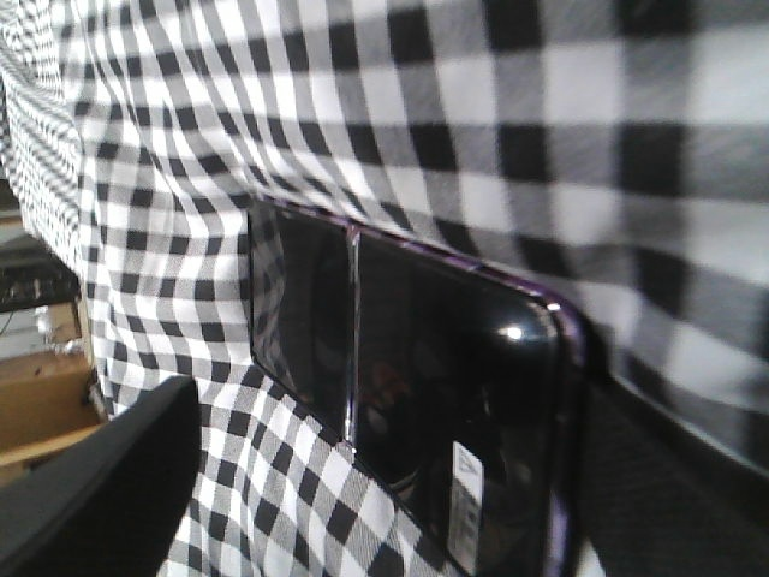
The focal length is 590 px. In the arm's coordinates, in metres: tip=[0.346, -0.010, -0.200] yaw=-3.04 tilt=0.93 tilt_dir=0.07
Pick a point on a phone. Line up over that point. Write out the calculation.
Phone: pixel (446, 397)
Spot straight below the gripper: (465, 387)
Offset right in the picture ≈ -0.006 m
Offset up in the picture ≈ -0.006 m
Picture right, in the arm's axes = (cos(yaw), sin(yaw)) = (cos(-3.04), sin(-3.04)) = (-0.995, -0.101)
Picture up, in the arm's axes = (-sin(yaw), cos(yaw)) = (0.101, -0.995)
Move = offset right × picture right + offset up × picture up = -0.006 × (-0.995, -0.101) + (-0.006) × (0.101, -0.995) = (0.005, 0.007) m
Target = tip + move = (0.346, -0.010) + (0.005, 0.007) = (0.351, -0.003) m
Length of the move = √(0.005² + 0.007²) = 0.009 m
Lined up already (within 0.02 m)? 0.009 < 0.02, so yes
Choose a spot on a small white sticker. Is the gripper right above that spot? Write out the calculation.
Small white sticker: pixel (465, 480)
Spot straight below the gripper: (465, 387)
Offset right in the picture ≈ 0.003 m
Offset up in the picture ≈ -0.022 m
Picture right, in the arm's axes = (cos(yaw), sin(yaw)) = (cos(-3.04), sin(-3.04)) = (-0.995, -0.101)
Picture up, in the arm's axes = (-sin(yaw), cos(yaw)) = (0.101, -0.995)
Move = offset right × picture right + offset up × picture up = 0.003 × (-0.995, -0.101) + (-0.022) × (0.101, -0.995) = (-0.005, 0.022) m
Target = tip + move = (0.346, -0.010) + (-0.005, 0.022) = (0.341, 0.012) m
Length of the move = √((-0.005)² + 0.022²) = 0.023 m
Lined up (within 0.02 m)? 0.023 ≥ 0.02, so no
